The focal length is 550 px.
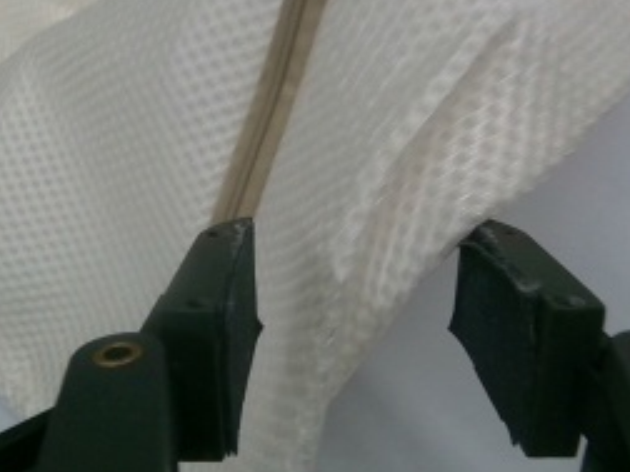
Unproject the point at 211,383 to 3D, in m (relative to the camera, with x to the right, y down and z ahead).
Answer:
(-0.014, 0.020, 0.073)

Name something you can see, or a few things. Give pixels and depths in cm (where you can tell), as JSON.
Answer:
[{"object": "zipper", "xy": [281, 106]}, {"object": "bag", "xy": [48, 171], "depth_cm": 18.3}]

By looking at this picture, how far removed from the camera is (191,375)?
0.240 feet

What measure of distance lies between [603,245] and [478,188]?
0.100 meters

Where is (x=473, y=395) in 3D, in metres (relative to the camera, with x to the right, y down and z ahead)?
(0.047, 0.047, 0.159)

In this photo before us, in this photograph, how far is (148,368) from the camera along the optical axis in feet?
0.219

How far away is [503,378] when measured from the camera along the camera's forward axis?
0.267 feet

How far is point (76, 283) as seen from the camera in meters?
0.179

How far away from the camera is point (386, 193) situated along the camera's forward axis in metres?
0.100

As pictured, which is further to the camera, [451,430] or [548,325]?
[451,430]

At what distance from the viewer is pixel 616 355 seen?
0.067 metres

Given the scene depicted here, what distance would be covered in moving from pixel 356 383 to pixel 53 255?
107 millimetres

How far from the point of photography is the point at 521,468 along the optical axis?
0.146m

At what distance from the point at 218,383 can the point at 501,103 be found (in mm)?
72

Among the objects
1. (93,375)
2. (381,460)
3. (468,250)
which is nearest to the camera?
(93,375)

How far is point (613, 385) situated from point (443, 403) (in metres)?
0.100

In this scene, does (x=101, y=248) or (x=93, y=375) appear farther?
(x=101, y=248)

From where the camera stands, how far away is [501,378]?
8.3 cm
